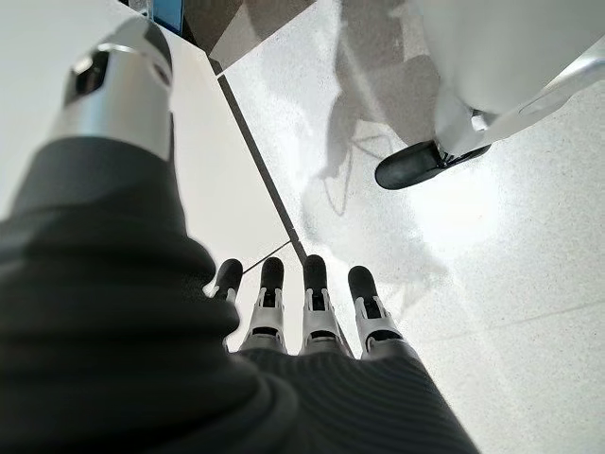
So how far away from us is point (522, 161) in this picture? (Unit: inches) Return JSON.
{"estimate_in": 19.6}
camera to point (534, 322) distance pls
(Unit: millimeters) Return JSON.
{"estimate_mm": 518}
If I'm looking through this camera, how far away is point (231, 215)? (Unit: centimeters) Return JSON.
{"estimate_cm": 43.8}
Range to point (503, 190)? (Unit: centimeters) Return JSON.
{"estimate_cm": 51.1}
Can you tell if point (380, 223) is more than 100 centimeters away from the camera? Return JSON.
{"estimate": false}
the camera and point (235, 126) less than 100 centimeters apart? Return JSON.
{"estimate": true}
